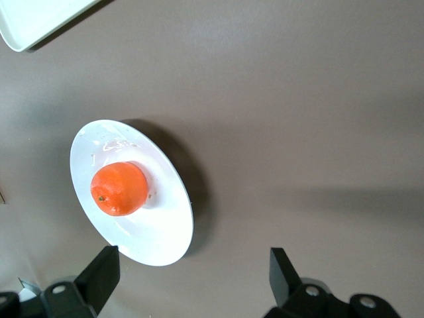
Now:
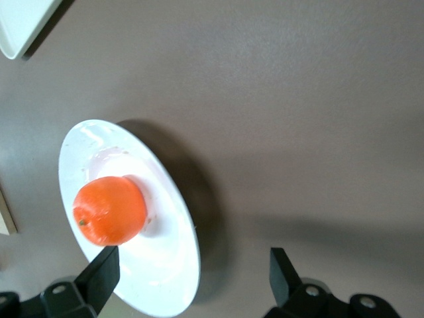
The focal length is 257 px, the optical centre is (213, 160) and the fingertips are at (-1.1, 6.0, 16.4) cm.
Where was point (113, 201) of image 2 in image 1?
[126, 182]
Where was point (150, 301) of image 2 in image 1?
[148, 256]
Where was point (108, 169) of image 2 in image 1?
[115, 156]
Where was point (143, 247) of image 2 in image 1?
[143, 216]
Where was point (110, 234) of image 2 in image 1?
[123, 207]
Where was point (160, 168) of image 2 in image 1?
[163, 158]
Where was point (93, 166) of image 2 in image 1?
[101, 153]
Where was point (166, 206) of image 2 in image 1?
[165, 186]
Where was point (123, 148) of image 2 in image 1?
[130, 141]
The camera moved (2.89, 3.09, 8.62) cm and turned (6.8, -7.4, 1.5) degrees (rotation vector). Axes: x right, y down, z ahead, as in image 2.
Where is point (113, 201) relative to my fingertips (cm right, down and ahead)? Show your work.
Match in image 1: (126, 182)
Lens distortion: small
Without the rotation = (126, 182) rotated by (-6.8, 7.4, -1.5) degrees = (161, 214)
Shift in x = 161 - 113 = 48 px
Pixels from centre = 161 - 213 = -52 px
Depth = (focal length × move right - pixels from centre × move ahead) / shift = (257 × 2.89 - (-52) × 8.62) / 48 = (742.73 - (-448.24)) / 48 = 1190.97 / 48 = 24.8 cm
Right of the camera = (x - centre x) × depth / focal length = (113 - 213) × 24.8 / 257 = -9.6 cm
Down from the camera = (y - centre y) × depth / focal length = (201 - 160) × 24.8 / 257 = 4.0 cm
From the fingertips = (right, down, depth) - fingertips = (-9.6, 4.0, 24.8) - (-1.1, 6.0, 16.4) = (-8.5, -2.0, 8.4) cm
If I closed now, would that point be between the fingertips? no
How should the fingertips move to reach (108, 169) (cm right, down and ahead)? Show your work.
Match in image 1: (115, 156)
Lens distortion: small
Without the rotation = (115, 156) rotated by (-6.8, 7.4, -1.5) degrees = (151, 188)
Shift in x = 151 - 108 = 43 px
Pixels from centre = 151 - 213 = -62 px
Depth = (focal length × move right - pixels from centre × move ahead) / shift = (257 × 2.89 - (-62) × 8.62) / 43 = (742.73 - (-534.44)) / 43 = 1277.17 / 43 = 29.7 cm
Right of the camera ≈ -12.2 cm
Down from the camera ≈ 1.2 cm
From the fingertips = (right, down, depth) - fingertips = (-12.2, 1.2, 29.7) - (-1.1, 6.0, 16.4) = (-11.1, -4.8, 13.3) cm
If I closed now, would that point be between the fingertips? no
